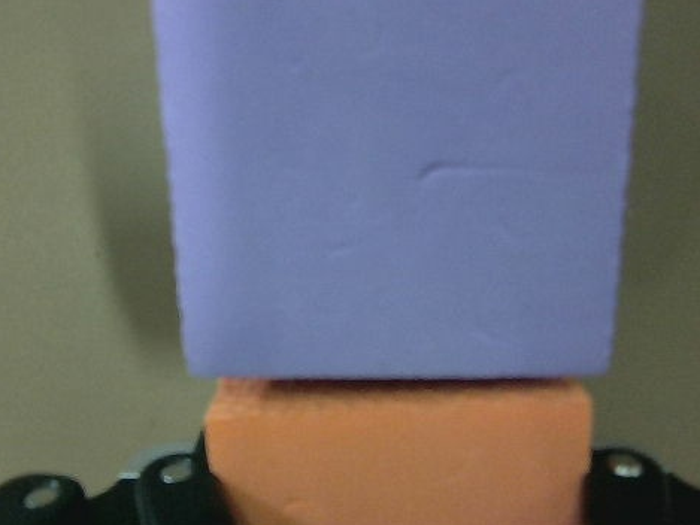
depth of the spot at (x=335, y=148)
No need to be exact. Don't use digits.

four inches

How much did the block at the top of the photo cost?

Can't tell from the photo.

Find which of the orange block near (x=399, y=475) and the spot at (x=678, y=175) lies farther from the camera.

the spot at (x=678, y=175)

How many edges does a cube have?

A cube has twelve edges.

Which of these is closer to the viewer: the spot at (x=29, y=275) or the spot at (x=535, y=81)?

the spot at (x=535, y=81)

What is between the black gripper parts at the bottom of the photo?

An orange block is between them.

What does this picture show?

A close-up shows a bluish-purple block and an orange block touching or nearly touching, with black gripper parts at the bottom corners and a plain grayish-green surface behind.

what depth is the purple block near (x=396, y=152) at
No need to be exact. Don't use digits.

four inches

